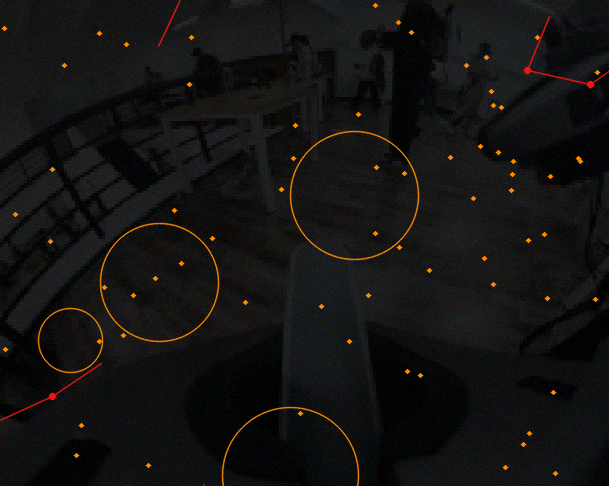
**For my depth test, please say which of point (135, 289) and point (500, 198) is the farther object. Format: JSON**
{"estimate": "point (500, 198)"}

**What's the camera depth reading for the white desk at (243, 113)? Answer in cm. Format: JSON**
{"estimate_cm": 100.2}

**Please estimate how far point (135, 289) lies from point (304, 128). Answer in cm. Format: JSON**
{"estimate_cm": 292.9}

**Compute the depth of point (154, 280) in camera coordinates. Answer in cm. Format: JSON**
{"estimate_cm": 113.3}

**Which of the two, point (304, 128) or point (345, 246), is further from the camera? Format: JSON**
{"estimate": "point (304, 128)"}

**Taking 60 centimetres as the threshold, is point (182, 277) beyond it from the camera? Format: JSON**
{"estimate": true}

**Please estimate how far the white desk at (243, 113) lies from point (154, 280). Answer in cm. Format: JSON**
{"estimate_cm": 110.5}

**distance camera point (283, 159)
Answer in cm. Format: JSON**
{"estimate_cm": 215.4}

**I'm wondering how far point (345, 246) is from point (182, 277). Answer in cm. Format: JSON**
{"estimate_cm": 98.0}

